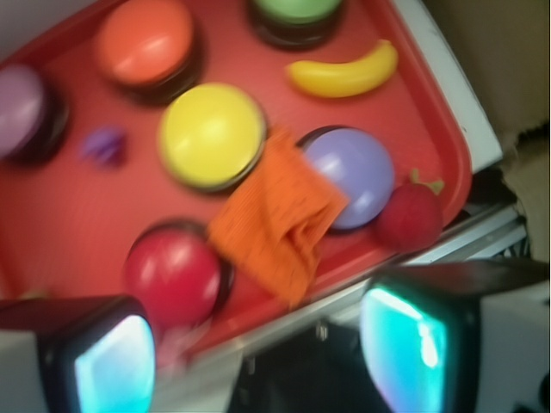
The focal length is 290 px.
how wide would u say the yellow button is
(Unit: inches) No need to be exact. Just the number.
Answer:
3
Distance of the banana from the lens (inches)? No need to be exact. Just the number.
Answer:
9
Any idea how far the tray at [73, 217] is from the yellow button at [213, 128] (inches)? No need to be exact. Just the number.
Answer:
6
Check which of the tray and the yellow button is farther from the camera.
Answer:
tray
